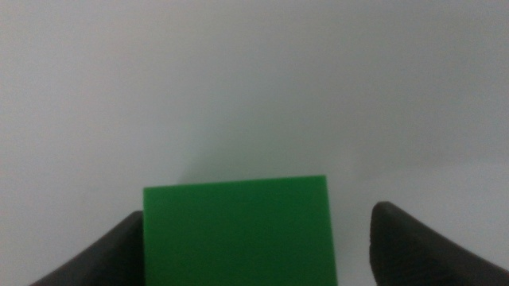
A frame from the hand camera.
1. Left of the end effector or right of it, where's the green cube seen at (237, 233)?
left
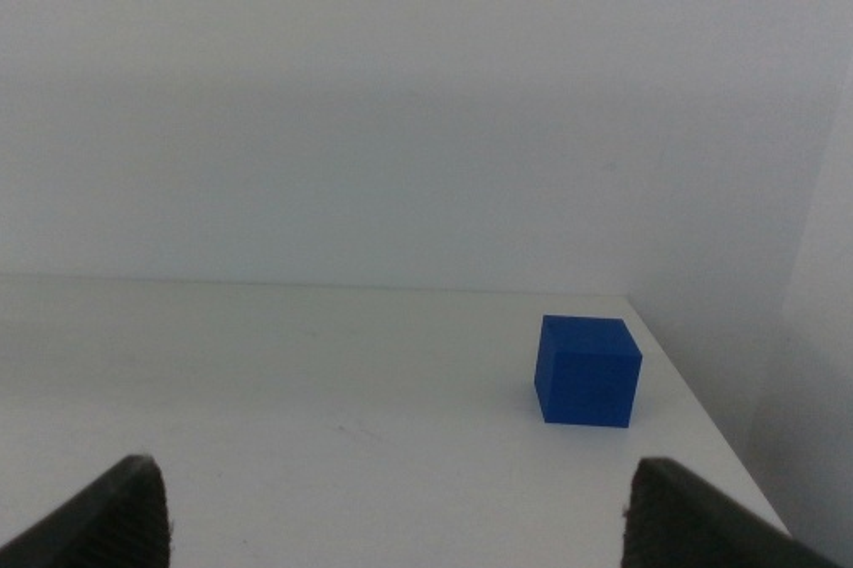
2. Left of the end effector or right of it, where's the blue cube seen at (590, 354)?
right
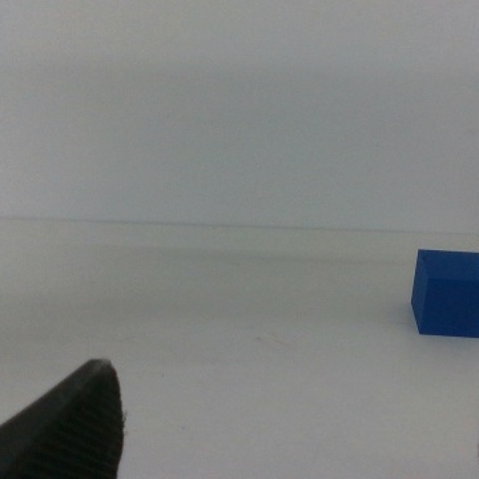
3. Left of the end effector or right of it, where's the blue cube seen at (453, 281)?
right
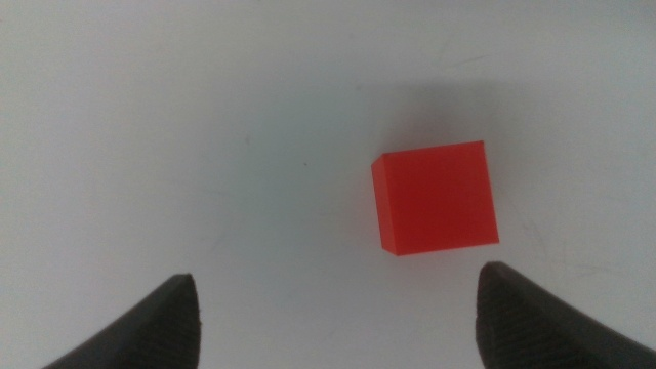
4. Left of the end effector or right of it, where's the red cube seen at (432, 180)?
right
